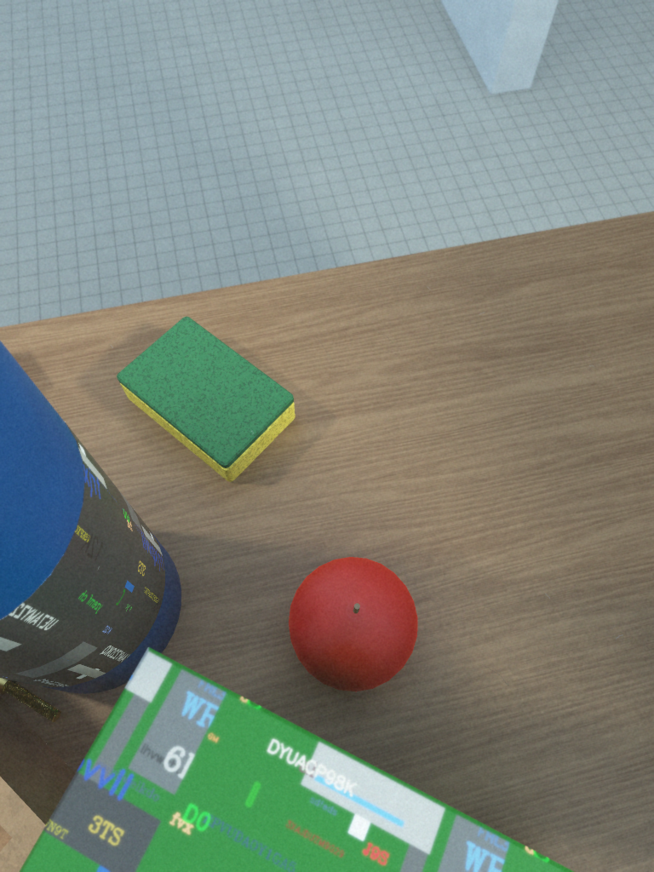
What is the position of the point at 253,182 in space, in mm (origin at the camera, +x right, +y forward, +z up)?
(-161, 1373, 553)

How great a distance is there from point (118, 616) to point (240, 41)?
1724mm

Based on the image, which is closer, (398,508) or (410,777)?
(410,777)

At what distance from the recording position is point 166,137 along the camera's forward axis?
1.43m

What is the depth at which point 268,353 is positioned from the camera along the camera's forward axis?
406 mm

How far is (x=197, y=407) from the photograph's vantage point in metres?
0.36

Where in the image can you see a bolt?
(29,699)

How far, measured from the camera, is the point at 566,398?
1.289 feet

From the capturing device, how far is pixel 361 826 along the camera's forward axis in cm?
12.3

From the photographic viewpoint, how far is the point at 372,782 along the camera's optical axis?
12.6 centimetres

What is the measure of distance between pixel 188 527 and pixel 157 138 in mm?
1338

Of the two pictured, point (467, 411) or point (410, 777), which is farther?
point (467, 411)

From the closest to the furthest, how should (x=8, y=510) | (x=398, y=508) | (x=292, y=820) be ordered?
(x=292, y=820) → (x=8, y=510) → (x=398, y=508)

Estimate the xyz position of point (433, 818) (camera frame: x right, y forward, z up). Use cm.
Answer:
(2.1, 12.4, -7.5)

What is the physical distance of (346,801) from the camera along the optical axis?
0.410ft

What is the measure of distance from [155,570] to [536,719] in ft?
0.66

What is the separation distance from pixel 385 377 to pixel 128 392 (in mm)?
158

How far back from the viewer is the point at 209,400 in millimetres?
359
